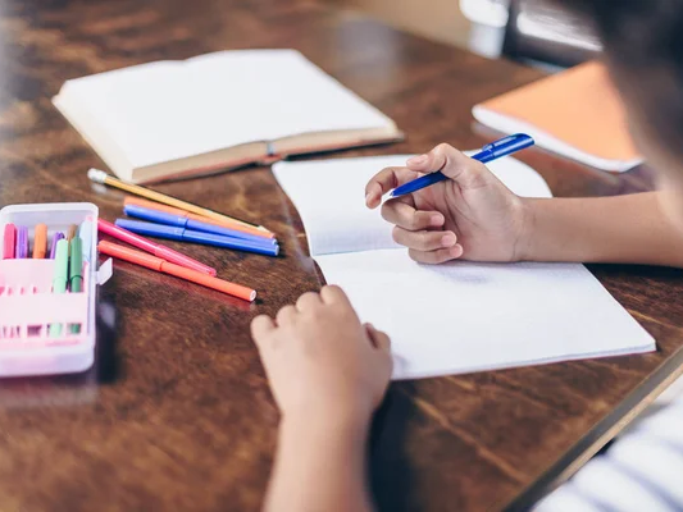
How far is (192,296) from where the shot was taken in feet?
2.53

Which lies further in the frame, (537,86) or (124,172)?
(537,86)

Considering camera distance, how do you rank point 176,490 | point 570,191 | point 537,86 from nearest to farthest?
point 176,490, point 570,191, point 537,86

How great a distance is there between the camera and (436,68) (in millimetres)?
1335

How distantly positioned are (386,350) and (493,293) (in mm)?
157

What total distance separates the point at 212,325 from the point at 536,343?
28cm

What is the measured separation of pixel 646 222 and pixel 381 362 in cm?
37

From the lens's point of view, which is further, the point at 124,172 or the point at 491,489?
the point at 124,172

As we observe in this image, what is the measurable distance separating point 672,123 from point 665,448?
0.39 m

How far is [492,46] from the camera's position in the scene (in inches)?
105

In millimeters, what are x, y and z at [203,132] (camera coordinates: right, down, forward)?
(-169, -151, 1028)

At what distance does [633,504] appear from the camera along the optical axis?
2.35 feet

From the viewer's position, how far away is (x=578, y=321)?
29.7 inches

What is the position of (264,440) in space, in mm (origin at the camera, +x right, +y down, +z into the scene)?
(-57, 136, 617)

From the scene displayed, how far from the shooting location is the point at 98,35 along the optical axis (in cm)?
139

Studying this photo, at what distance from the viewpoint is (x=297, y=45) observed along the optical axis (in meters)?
1.39

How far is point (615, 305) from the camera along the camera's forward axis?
783mm

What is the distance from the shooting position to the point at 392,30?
1486 millimetres

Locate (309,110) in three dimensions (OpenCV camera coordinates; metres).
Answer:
(-0.04, -0.19, 1.10)

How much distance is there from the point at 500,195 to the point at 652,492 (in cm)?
32

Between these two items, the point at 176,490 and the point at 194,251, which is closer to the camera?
the point at 176,490

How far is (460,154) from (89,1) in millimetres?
971

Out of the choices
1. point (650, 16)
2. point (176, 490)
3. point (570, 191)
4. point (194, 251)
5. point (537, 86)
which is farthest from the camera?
point (537, 86)
